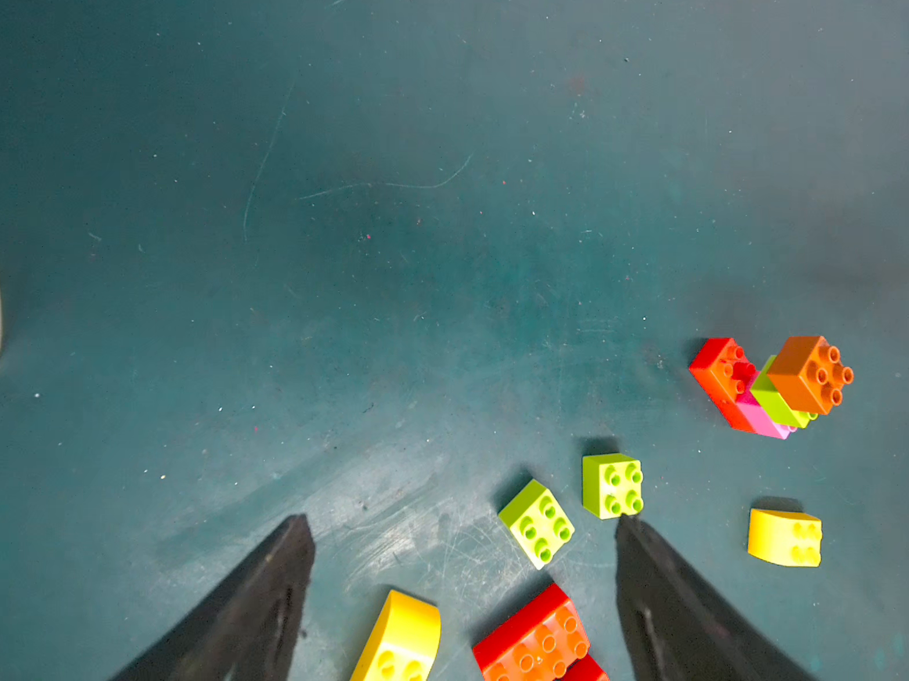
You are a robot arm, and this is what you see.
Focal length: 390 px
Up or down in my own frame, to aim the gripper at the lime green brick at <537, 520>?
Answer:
down
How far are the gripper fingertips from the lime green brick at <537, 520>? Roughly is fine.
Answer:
15 cm
